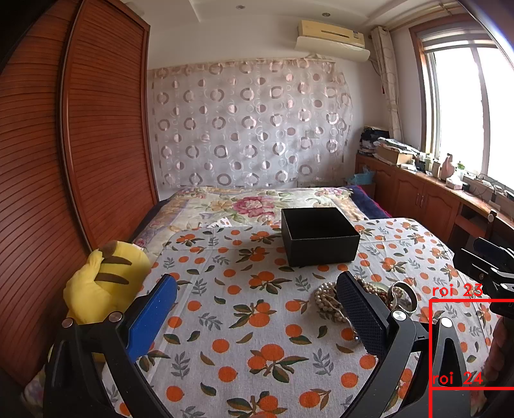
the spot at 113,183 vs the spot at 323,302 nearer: spot at 323,302
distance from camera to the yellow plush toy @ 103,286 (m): 0.37
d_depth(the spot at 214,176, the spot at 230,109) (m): 0.31
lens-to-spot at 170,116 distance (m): 1.85
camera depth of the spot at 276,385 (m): 0.15
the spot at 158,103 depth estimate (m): 1.77
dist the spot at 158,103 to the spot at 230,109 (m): 0.87
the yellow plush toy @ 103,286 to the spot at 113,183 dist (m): 0.65
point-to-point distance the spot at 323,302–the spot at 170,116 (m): 2.31
